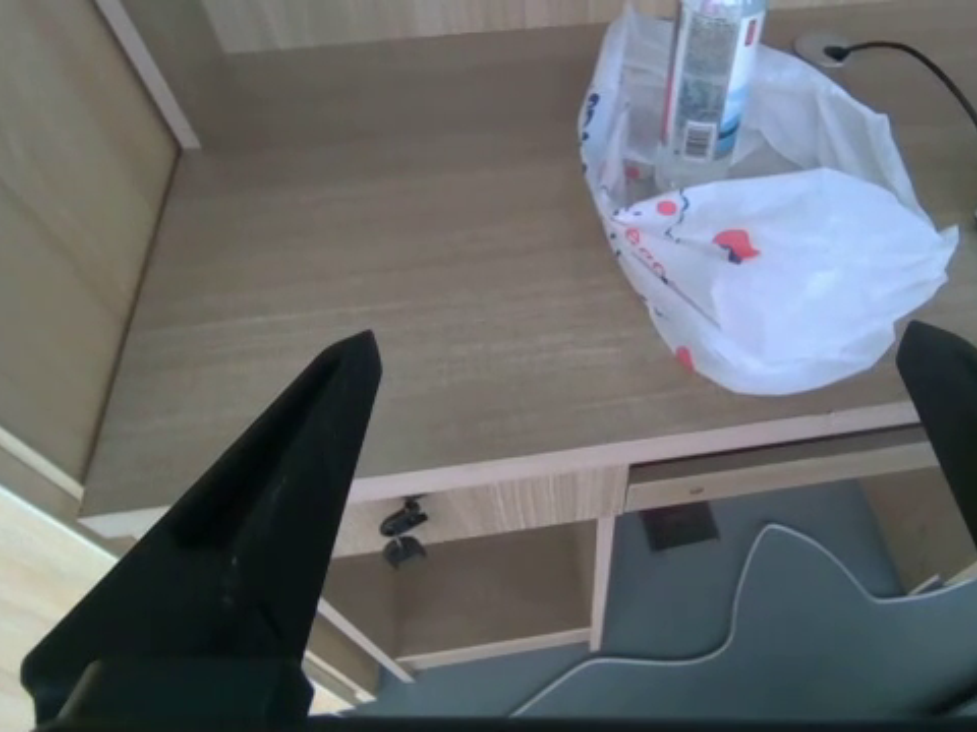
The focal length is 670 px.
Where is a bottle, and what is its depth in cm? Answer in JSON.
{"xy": [693, 108], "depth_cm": 44.9}
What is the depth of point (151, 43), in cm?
48.6
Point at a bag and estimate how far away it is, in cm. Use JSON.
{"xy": [780, 257], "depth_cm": 34.3}
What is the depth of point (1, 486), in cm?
33.8
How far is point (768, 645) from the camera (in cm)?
101.9
